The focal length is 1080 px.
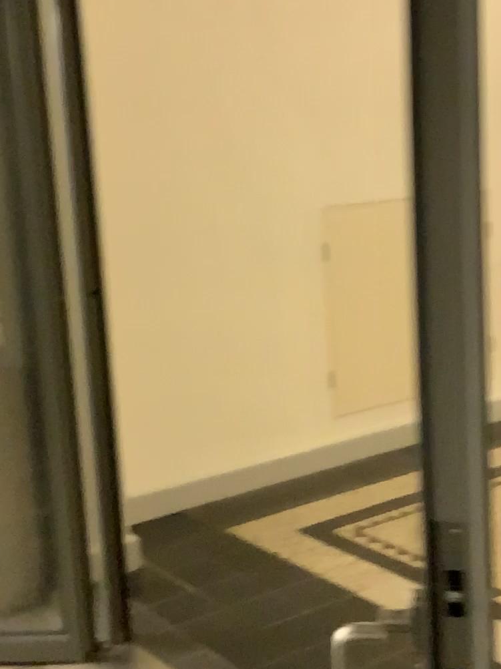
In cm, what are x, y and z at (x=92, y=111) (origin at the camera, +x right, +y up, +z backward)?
(-62, 87, -421)

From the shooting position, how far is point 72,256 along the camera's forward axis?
319 centimetres

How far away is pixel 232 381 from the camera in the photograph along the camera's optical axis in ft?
15.6

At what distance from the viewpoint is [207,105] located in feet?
14.8

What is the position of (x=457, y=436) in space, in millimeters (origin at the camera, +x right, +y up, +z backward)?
(192, -94, -994)

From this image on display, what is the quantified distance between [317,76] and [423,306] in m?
4.01

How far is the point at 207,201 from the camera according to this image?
456cm

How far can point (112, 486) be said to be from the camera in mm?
3357

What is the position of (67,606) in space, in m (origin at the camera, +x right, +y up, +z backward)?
(-0.57, -0.85, -3.41)

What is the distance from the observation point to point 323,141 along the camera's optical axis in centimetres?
490

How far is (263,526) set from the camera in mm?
4283

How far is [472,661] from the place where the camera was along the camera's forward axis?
1.13 m

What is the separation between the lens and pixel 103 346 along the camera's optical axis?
3359 millimetres
